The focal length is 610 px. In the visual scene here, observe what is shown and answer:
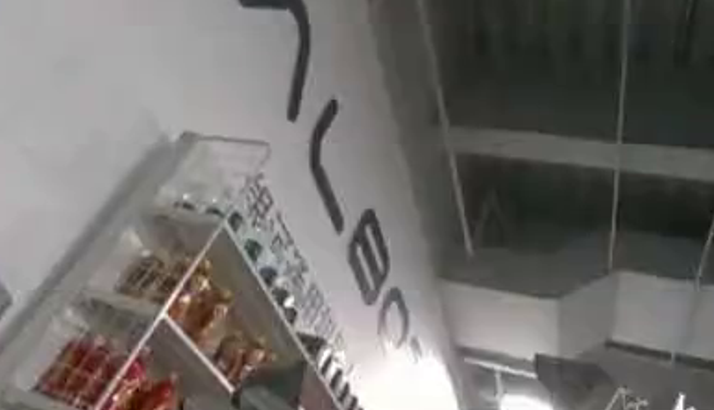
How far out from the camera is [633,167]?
3.79 metres

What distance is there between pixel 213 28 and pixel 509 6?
8.227 ft

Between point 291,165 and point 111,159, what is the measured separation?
1.01 m

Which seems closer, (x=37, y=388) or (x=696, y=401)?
(x=37, y=388)

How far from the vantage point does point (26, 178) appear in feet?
5.53

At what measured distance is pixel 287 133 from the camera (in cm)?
278.9

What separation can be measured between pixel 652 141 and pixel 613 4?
883 millimetres

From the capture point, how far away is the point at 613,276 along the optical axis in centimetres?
483.8

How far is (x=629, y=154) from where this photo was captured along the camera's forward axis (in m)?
3.73

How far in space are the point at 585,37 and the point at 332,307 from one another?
2.43m

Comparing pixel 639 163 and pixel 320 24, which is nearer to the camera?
pixel 320 24

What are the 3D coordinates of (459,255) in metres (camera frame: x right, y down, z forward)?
(0.905, 0.447, 5.324)

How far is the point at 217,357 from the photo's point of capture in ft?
7.14

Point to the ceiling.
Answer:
(631, 82)

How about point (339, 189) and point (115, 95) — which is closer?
point (115, 95)

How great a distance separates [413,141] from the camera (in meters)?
4.15

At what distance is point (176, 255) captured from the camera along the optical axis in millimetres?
1971

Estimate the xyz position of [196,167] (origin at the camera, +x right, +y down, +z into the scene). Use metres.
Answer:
(-0.547, -0.128, 2.156)
